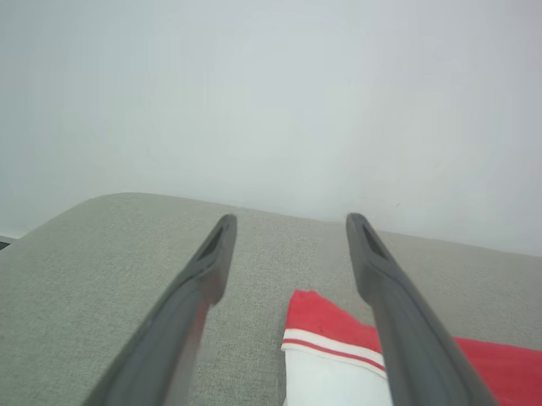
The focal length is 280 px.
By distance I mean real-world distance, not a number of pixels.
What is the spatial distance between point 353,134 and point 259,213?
0.899ft

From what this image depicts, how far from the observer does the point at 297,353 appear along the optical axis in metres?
0.222

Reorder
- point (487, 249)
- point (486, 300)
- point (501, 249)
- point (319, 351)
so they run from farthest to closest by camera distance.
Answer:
point (501, 249) > point (487, 249) > point (486, 300) > point (319, 351)

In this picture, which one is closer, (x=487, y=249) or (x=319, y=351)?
(x=319, y=351)

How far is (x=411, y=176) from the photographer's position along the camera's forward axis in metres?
0.600

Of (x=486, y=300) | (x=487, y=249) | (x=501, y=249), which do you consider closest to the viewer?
(x=486, y=300)

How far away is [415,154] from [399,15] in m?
0.268

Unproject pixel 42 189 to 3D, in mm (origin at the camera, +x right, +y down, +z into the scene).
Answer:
(-558, -32, 682)

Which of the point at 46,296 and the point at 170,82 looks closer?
the point at 46,296

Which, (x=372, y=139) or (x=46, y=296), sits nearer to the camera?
(x=46, y=296)

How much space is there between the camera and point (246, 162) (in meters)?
0.620

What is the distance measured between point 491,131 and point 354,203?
0.327 m

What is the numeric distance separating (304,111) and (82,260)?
46.1 cm

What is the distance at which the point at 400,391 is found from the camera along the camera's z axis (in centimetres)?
5.7

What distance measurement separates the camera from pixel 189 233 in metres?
0.394

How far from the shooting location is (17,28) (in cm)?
55.2

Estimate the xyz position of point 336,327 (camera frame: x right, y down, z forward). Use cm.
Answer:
(6.0, 11.4, 24.2)

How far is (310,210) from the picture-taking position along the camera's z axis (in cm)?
64.9

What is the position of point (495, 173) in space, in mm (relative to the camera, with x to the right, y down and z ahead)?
(511, -69, 580)

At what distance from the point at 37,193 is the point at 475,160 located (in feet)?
3.405

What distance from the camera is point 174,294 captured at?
0.074 m

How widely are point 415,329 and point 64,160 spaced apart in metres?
0.790

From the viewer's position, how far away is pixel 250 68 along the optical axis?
550 mm
